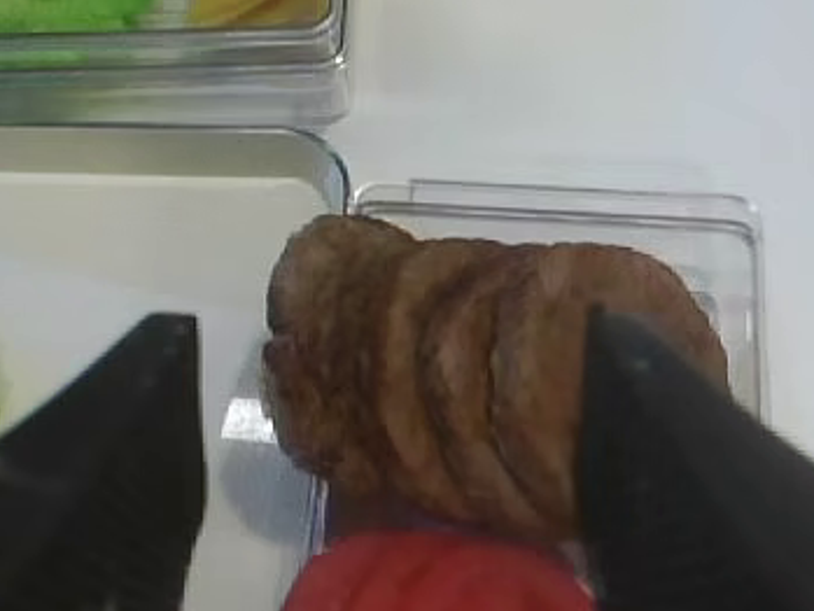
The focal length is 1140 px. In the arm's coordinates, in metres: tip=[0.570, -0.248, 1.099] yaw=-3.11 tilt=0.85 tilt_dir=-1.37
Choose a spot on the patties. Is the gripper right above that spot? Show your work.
Patties: at (469, 376)
Spot straight below the gripper: (534, 608)
Offset right in the image: about -0.014 m
Offset up in the image: about 0.062 m
Image right, in the arm's axes = (cos(yaw), sin(yaw)) = (cos(-3.11), sin(-3.11)) = (-1.000, -0.032)
Image up, in the arm's axes = (-sin(yaw), cos(yaw)) = (0.032, -1.000)
Move = offset right * image right + offset up * image up = -0.014 * (-1.000, -0.032) + 0.062 * (0.032, -1.000) = (0.016, -0.062) m
Goal = tip + move = (0.570, -0.248) + (0.016, -0.062) = (0.586, -0.310) m
Distance to move = sqrt(0.016^2 + (-0.062)^2) = 0.064 m
Lined up (within 0.02 m)? 0.064 >= 0.02, so no
